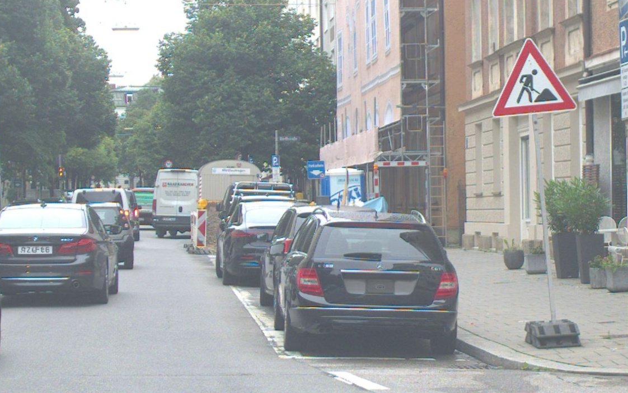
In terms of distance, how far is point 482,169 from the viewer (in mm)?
54468

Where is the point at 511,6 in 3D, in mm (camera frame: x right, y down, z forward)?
(4833, -4605, 47015)

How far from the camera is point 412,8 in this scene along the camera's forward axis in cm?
5543

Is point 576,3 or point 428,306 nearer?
point 428,306

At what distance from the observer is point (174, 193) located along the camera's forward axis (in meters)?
73.8

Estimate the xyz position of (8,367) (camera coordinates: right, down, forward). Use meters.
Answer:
(-2.82, 1.57, 17.66)

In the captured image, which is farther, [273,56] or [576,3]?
[273,56]

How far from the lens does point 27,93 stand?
62680 mm

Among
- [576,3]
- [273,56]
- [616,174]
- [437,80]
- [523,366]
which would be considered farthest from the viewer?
[273,56]

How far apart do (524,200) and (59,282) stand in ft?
67.4

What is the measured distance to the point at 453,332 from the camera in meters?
18.8

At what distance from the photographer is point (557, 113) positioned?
61.7 ft

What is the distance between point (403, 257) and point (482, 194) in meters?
35.9

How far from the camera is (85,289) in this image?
26516mm

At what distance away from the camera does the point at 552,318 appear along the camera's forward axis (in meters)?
22.9

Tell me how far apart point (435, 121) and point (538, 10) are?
13280 millimetres

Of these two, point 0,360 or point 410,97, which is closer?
point 0,360

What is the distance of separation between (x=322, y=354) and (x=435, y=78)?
35.3m

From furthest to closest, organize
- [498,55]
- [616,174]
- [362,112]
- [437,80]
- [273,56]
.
[273,56] > [362,112] > [437,80] > [498,55] > [616,174]

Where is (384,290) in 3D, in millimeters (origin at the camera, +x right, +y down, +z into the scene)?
(686, 907, 18663)

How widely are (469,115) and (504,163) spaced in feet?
22.5

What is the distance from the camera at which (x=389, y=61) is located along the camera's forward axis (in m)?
60.8

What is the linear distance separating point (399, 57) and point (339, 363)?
133ft
